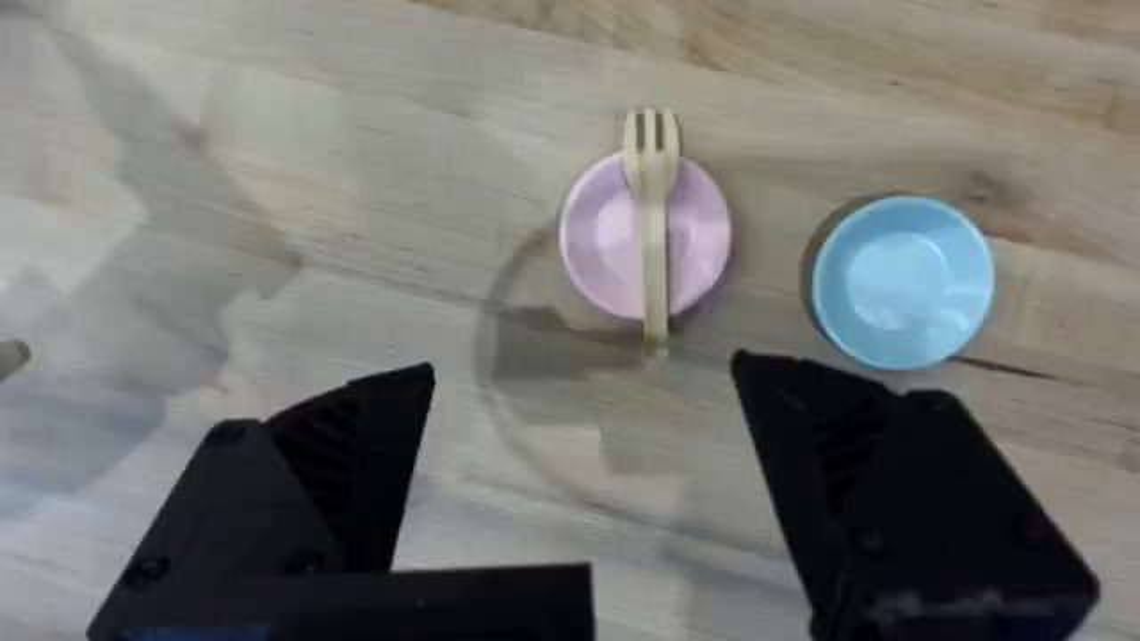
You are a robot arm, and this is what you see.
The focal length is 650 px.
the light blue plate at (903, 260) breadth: 78 mm.
